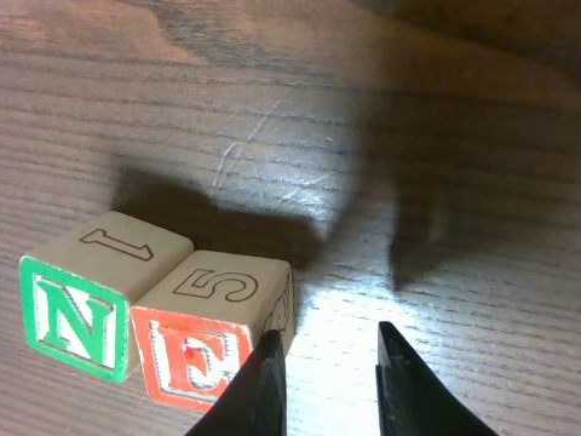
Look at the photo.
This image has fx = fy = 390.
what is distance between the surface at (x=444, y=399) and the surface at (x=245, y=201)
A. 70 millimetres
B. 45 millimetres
A
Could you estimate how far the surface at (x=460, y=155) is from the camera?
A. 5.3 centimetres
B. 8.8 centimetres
B
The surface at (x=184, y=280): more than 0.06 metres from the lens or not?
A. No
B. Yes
B
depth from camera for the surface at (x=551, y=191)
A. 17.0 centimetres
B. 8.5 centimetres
B
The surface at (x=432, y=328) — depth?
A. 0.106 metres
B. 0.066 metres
A
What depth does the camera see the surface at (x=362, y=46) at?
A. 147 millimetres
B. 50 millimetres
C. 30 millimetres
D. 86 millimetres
D
